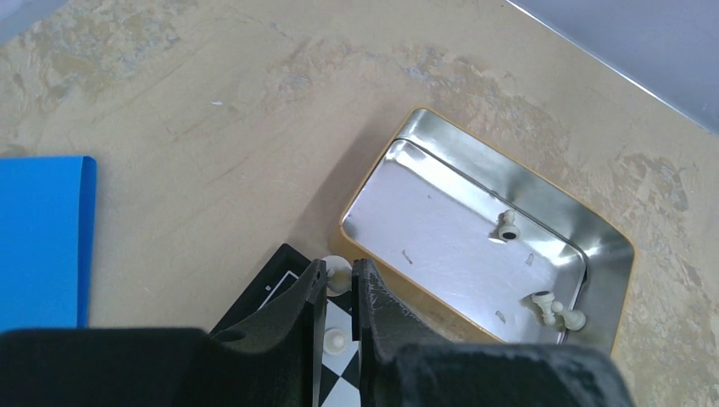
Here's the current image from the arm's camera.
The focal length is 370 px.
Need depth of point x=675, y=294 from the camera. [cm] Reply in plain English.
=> Relative to the camera, point x=675, y=294 sits at a depth of 30.9 cm.
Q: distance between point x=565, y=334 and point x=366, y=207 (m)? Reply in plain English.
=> The direct distance between point x=565, y=334 and point x=366, y=207 works out to 0.177 m.
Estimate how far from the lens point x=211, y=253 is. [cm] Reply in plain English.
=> The range from the camera to point x=211, y=253 is 24.3 cm.
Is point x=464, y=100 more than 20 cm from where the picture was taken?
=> yep
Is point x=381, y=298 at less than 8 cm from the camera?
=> nope
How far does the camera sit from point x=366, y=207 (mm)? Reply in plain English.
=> The distance between the lens and point x=366, y=207 is 273 mm.
